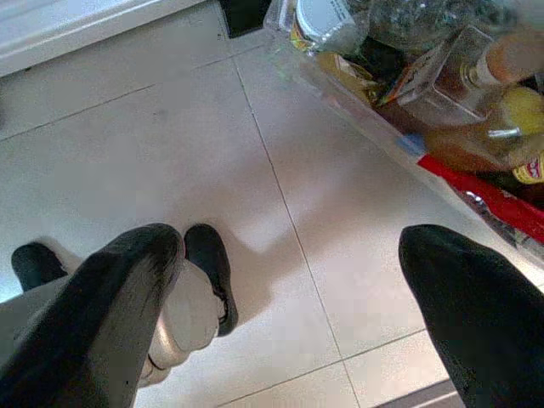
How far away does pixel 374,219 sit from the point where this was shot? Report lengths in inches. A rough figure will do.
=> ~25 in
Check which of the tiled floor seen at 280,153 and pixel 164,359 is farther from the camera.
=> the tiled floor seen at 280,153
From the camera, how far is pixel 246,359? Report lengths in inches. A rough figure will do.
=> ~25 in
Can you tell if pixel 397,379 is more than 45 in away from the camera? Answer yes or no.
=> no
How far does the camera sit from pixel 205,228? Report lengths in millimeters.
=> ~624 mm
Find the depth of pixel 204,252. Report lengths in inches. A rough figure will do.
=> ~23 in
